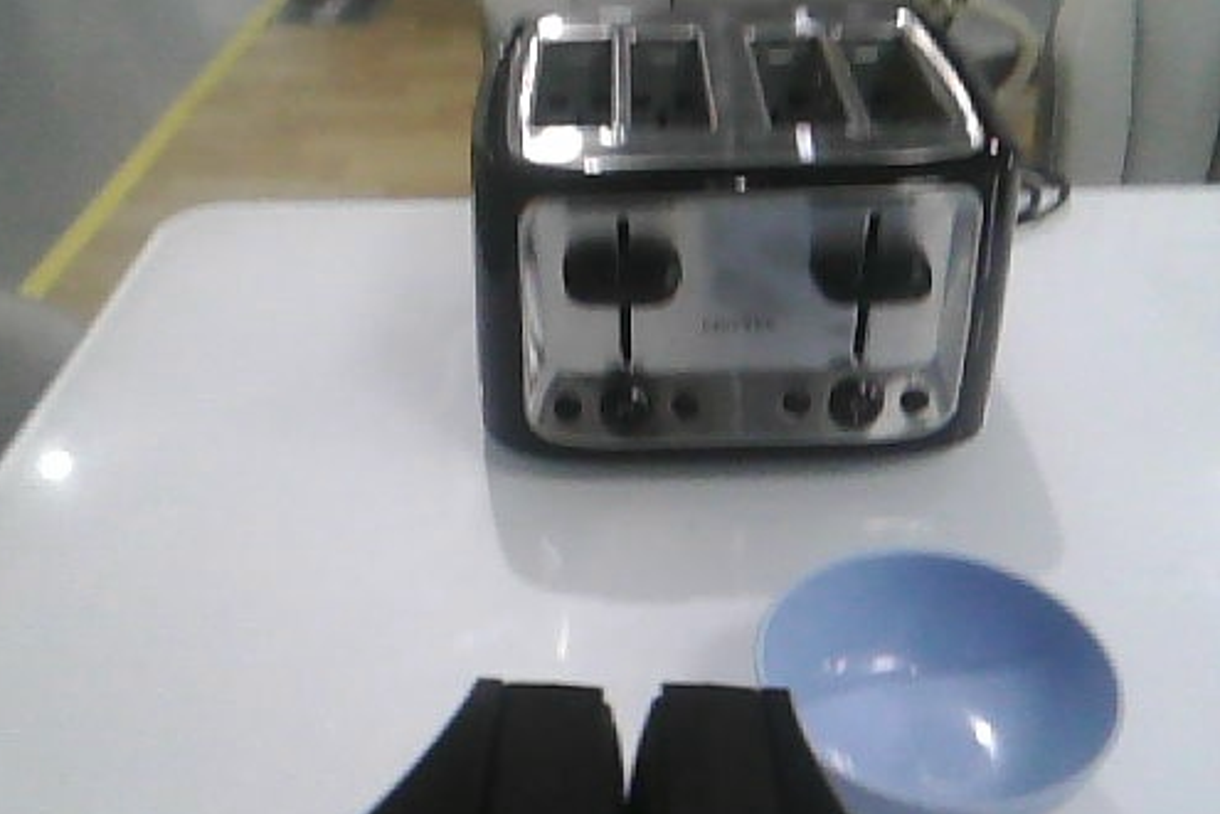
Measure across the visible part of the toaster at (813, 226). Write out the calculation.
True size: about 24.6 cm
Opposite edges: (477, 233), (1011, 222)
Size in the image = sqrt((1011 - 477)^2 + (233 - 222)^2) = 534 px
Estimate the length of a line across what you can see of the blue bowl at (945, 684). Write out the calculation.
True size: about 13.2 cm
Opposite edges: (762, 624), (1111, 741)
Size in the image = sqrt((1111 - 762)^2 + (741 - 624)^2) = 368 px
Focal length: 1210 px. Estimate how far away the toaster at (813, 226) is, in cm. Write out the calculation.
Depth = focal length * true size / size in the image = 1210 * 24.6 / 534 = 55.7 cm
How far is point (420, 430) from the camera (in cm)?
67.9
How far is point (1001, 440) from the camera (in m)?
0.662
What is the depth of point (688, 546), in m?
0.597
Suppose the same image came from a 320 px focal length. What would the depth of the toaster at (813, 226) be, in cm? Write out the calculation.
Depth = focal length * true size / size in the image = 320 * 24.6 / 534 = 14.7 cm
